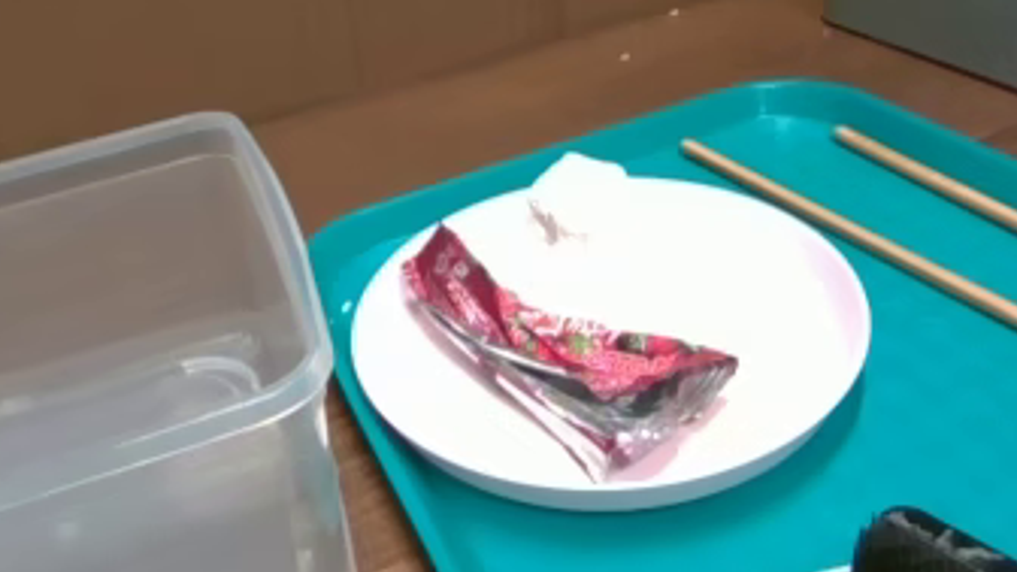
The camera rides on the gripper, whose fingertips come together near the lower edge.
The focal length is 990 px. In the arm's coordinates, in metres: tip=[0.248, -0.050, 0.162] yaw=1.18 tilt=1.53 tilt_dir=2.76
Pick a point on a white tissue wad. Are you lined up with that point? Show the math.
White tissue wad: at (579, 198)
Spot straight below the gripper: below the picture
Gap right in the picture ≈ 0.057 m
Gap up in the picture ≈ 0.282 m
Picture right, in the arm's axes = (cos(yaw), sin(yaw)) = (cos(1.18), sin(1.18)) = (0.381, 0.925)
Picture up, in the arm's axes = (-sin(yaw), cos(yaw)) = (-0.925, 0.381)
Move = gap right * picture right + gap up * picture up = 0.057 * (0.381, 0.925) + 0.282 * (-0.925, 0.381) = (-0.239, 0.160) m
Goal = tip + move = (0.248, -0.050) + (-0.239, 0.160) = (0.009, 0.110) m
Length of the move = sqrt((-0.239)^2 + 0.160^2) = 0.288 m
Lined up (within 0.02 m)? 0.288 >= 0.02, so no
